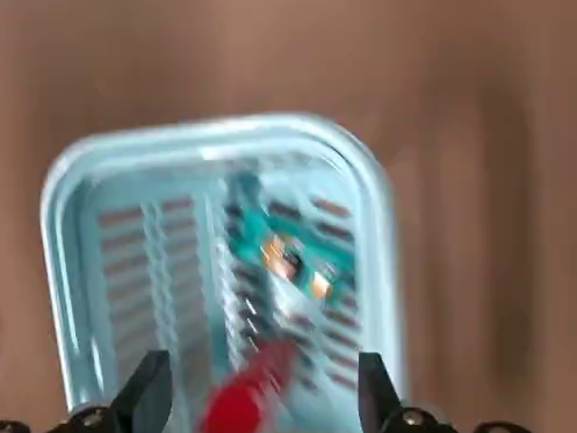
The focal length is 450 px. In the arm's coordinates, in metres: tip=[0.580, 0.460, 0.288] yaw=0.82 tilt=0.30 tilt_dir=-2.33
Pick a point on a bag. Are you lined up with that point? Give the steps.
Bag: at (283, 253)
Spot straight below the gripper: (372, 233)
Offset right in the picture ≈ -0.086 m
Offset up in the picture ≈ -0.024 m
Picture right, in the arm's axes = (cos(yaw), sin(yaw)) = (cos(0.82), sin(0.82)) = (0.682, 0.731)
Picture up, in the arm's axes = (-sin(yaw), cos(yaw)) = (-0.731, 0.682)
Move = offset right × picture right + offset up × picture up = -0.086 × (0.682, 0.731) + (-0.024) × (-0.731, 0.682) = (-0.041, -0.079) m
Goal = tip + move = (0.580, 0.460) + (-0.041, -0.079) = (0.539, 0.381) m
Length of the move = √((-0.041)² + (-0.079)²) = 0.089 m
Lined up (within 0.02 m)? 0.089 ≥ 0.02, so no
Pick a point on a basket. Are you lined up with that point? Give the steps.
Basket: at (220, 149)
Spot straight below the gripper: (372, 233)
Offset right in the picture ≈ -0.066 m
Offset up in the picture ≈ 0.077 m
Picture right, in the arm's axes = (cos(yaw), sin(yaw)) = (cos(0.82), sin(0.82)) = (0.682, 0.731)
Picture up, in the arm's axes = (-sin(yaw), cos(yaw)) = (-0.731, 0.682)
Move = offset right × picture right + offset up × picture up = -0.066 × (0.682, 0.731) + 0.077 × (-0.731, 0.682) = (-0.101, 0.004) m
Goal = tip + move = (0.580, 0.460) + (-0.101, 0.004) = (0.479, 0.464) m
Length of the move = √((-0.101)² + 0.004²) = 0.101 m
Lined up (within 0.02 m)? 0.101 ≥ 0.02, so no
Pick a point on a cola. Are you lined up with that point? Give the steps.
Cola: at (231, 410)
Spot straight below the gripper: (372, 233)
Offset right in the picture ≈ -0.088 m
Offset up in the picture ≈ -0.119 m
Picture right, in the arm's axes = (cos(yaw), sin(yaw)) = (cos(0.82), sin(0.82)) = (0.682, 0.731)
Picture up, in the arm's axes = (-sin(yaw), cos(yaw)) = (-0.731, 0.682)
Move = offset right × picture right + offset up × picture up = -0.088 × (0.682, 0.731) + (-0.119) × (-0.731, 0.682) = (0.027, -0.145) m
Goal = tip + move = (0.580, 0.460) + (0.027, -0.145) = (0.607, 0.315) m
Length of the move = √(0.027² + (-0.145)²) = 0.147 m
Lined up (within 0.02 m)? 0.147 ≥ 0.02, so no
